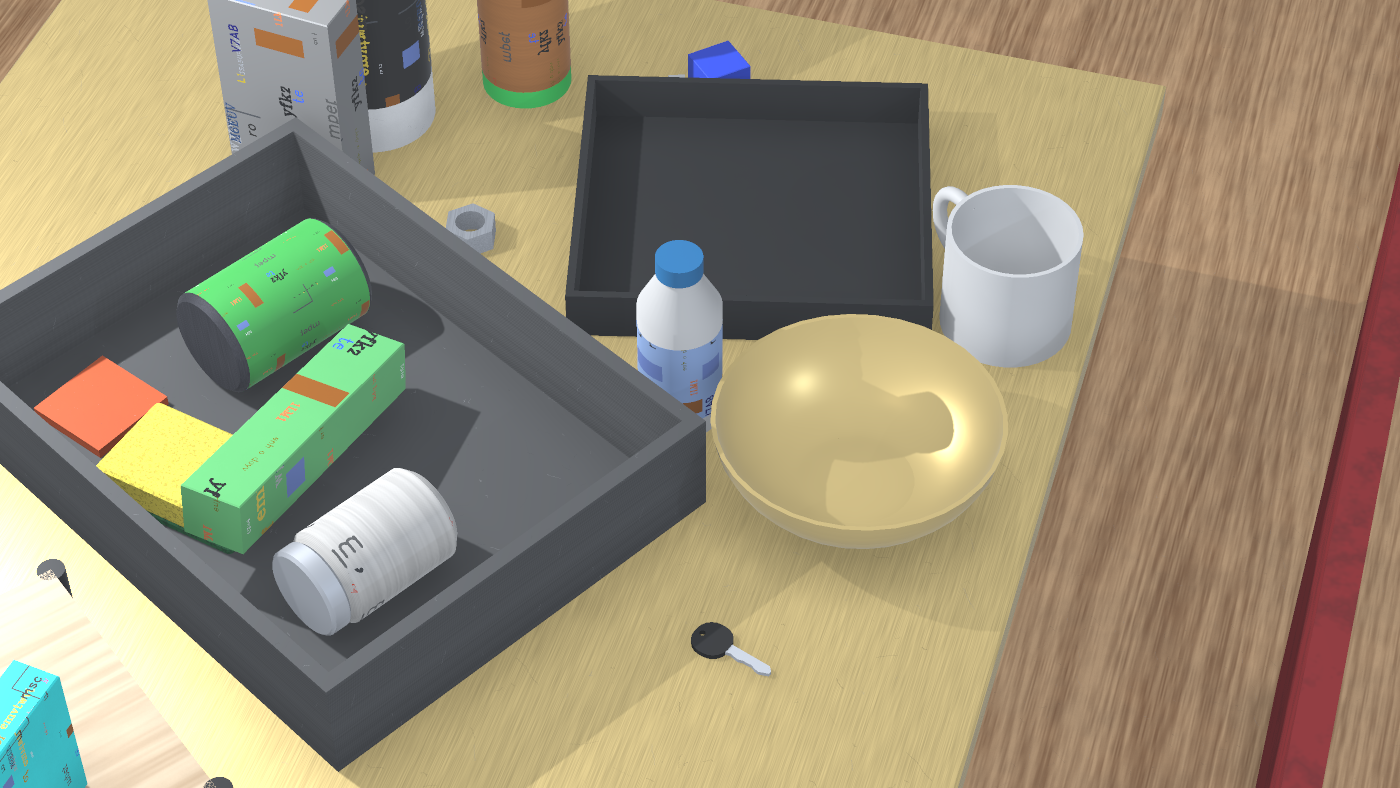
> What's the distance from my viewpoint to the bowl at [858, 429]?
184 cm
> distance camera the nut at [473, 221]
197 cm
> Is it pixel [1094, 175] or pixel [362, 558] that's closer to the camera?
pixel [362, 558]
> Of the tile at [99, 405] and pixel [1280, 784], which has the smaller depth?
pixel [1280, 784]
> Depth estimate for the mug at [1008, 244], please.
192 cm
> Please report the distance between the lens and pixel [958, 545].
178 cm
